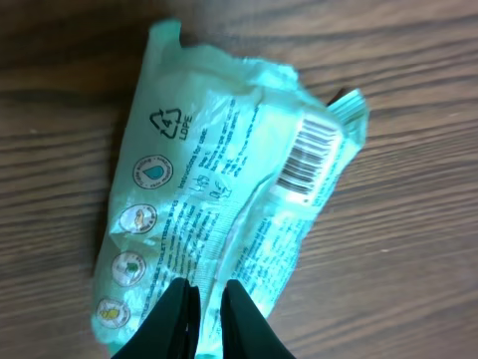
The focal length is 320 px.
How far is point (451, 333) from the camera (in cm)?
21.5
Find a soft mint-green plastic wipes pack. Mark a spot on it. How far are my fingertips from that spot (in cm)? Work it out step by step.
Where the fingertips would meet: at (204, 295), depth ~ 9.5 cm
Soft mint-green plastic wipes pack: at (238, 151), depth ~ 10.1 cm
Forward = object depth - fingertip depth = 10.1 - 9.5 = 0.6 cm
Right of the fingertips ~ 1.1 cm
Down from the fingertips ~ -4.3 cm
Straight-line distance = sqrt(forward**2 + right**2 + down**2) = sqrt(0.6**2 + 1.1**2 + (-4.3)**2) = 4.5 cm
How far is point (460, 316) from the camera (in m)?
0.207
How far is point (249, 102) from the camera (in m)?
0.095
